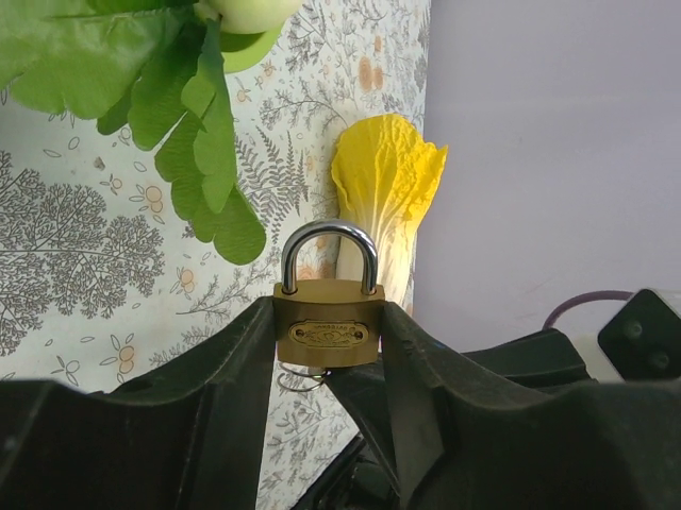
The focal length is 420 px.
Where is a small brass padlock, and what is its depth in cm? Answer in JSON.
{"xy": [327, 319], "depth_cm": 13.0}
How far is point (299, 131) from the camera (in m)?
0.381
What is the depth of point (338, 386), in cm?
15.9
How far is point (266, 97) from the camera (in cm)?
33.3
